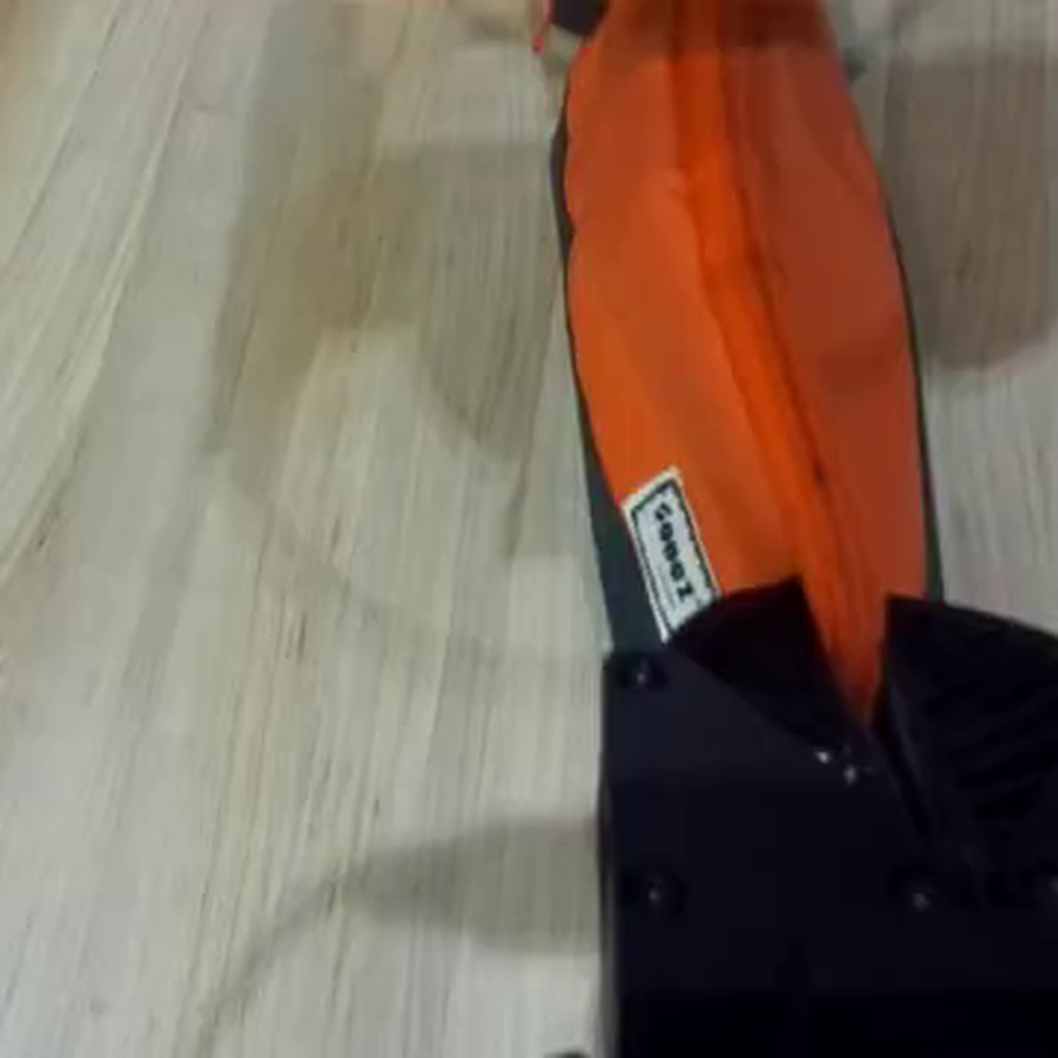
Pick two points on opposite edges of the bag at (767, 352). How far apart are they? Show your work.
Actual span: about 7.3 cm
Edge pixels: (576, 380), (908, 332)
Apparent span = sqrt((908 - 576)^2 + (380 - 332)^2) = 335 px
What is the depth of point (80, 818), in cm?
28.4
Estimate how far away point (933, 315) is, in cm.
29.9
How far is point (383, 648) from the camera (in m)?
0.288
